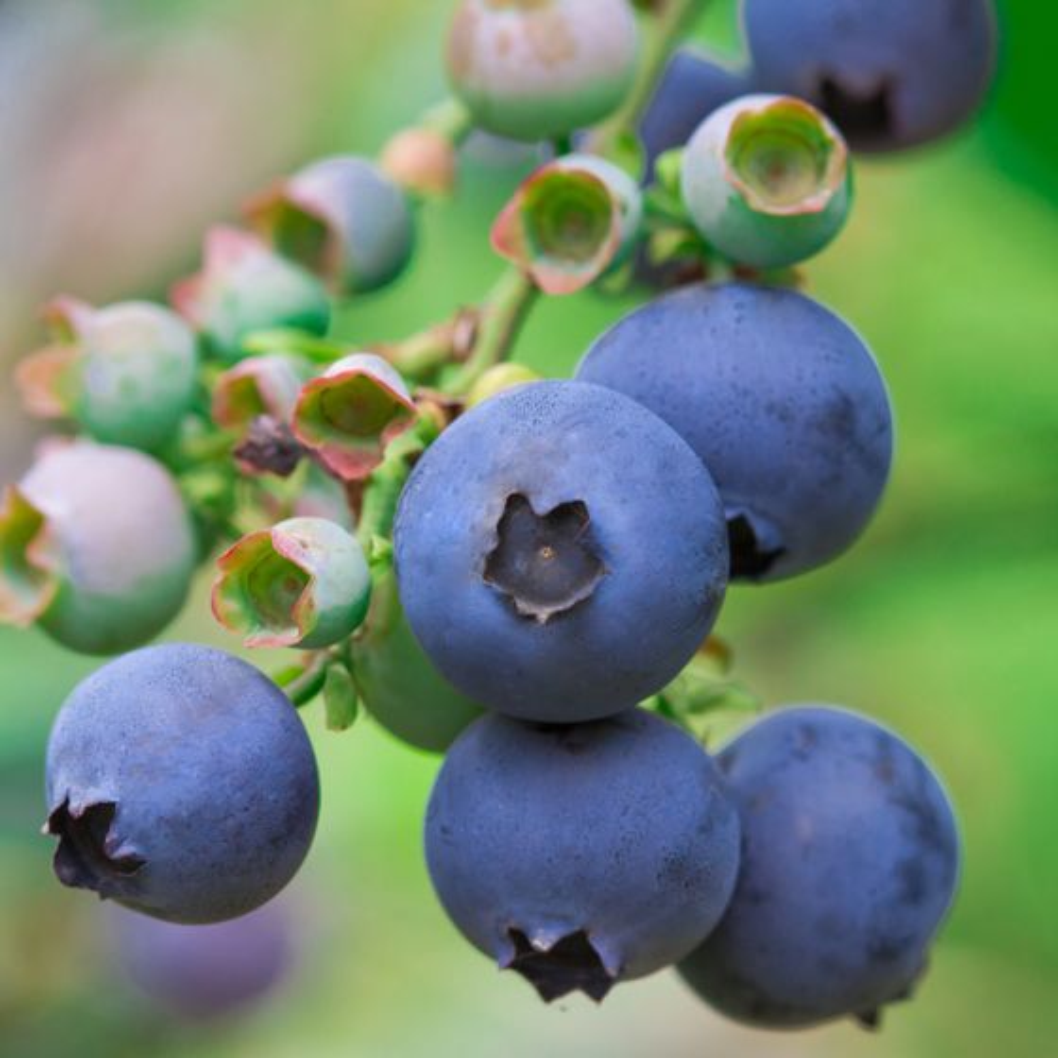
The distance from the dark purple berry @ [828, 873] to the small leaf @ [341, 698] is 2.8 cm.
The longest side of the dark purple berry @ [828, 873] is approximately 1.6 cm.
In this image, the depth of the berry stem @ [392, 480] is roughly 14.0 cm.
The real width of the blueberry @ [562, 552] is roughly 1.5 cm.
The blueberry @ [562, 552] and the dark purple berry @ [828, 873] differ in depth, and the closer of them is the blueberry.
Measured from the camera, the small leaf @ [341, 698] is 14.0 cm away.
